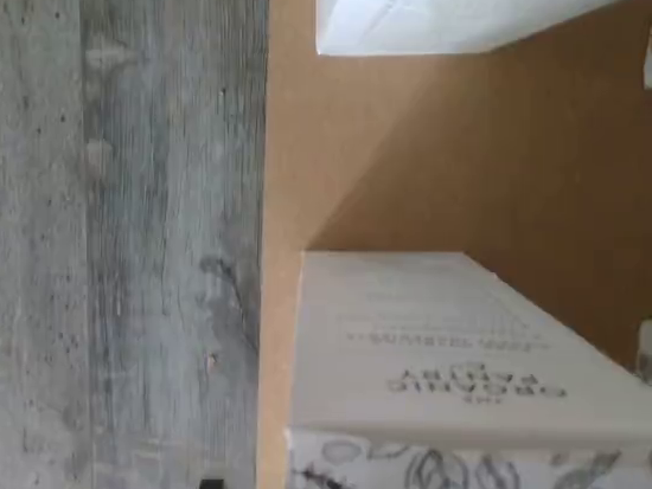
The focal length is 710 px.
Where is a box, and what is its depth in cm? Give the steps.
Location: (436, 379)
Opposite edges: (294, 370), (625, 370)
Size in the image = 625 − 294 = 331 px
Real size ≈ 6.2 cm
Depth = focal length × real size / size in the image = 710 × 6.2 / 331 = 13.3 cm
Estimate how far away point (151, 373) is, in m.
0.367
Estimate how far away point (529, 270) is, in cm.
28.5
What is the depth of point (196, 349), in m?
0.366
